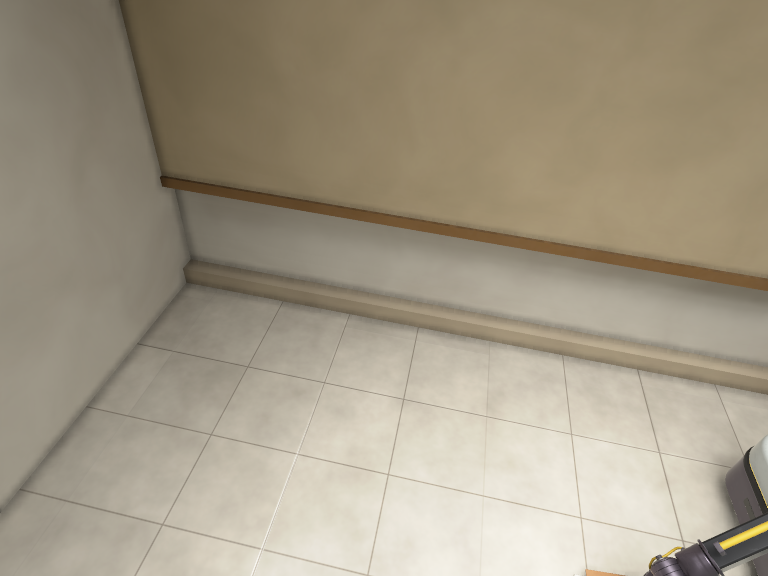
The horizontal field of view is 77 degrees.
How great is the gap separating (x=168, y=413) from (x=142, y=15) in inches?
49.87

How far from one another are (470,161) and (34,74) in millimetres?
1214

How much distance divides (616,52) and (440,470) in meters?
1.321

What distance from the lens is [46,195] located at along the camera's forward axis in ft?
4.364

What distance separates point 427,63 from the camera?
55.22 inches

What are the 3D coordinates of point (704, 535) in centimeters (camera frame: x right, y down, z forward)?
(97.2, 75.0, 147.5)

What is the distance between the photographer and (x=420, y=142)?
5.106ft

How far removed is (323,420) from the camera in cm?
168.0

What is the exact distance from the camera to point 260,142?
1.668m

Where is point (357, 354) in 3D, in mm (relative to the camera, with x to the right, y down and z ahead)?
(-105, 263, 1920)

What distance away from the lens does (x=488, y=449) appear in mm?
1643

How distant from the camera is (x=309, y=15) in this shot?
4.538ft

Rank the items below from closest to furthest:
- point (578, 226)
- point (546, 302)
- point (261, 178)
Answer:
1. point (578, 226)
2. point (261, 178)
3. point (546, 302)

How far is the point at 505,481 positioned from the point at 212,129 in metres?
1.526

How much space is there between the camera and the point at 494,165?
1557 mm

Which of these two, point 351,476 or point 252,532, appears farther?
point 351,476

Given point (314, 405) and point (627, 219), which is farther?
point (314, 405)

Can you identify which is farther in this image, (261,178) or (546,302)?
(546,302)

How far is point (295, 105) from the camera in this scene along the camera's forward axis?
1.560 metres

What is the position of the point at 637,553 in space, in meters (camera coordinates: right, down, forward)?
(0.740, 0.775, 1.419)

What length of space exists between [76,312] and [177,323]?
47.1 centimetres

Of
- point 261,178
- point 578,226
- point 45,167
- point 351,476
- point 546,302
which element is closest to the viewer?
point 45,167

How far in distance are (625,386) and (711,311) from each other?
415 mm
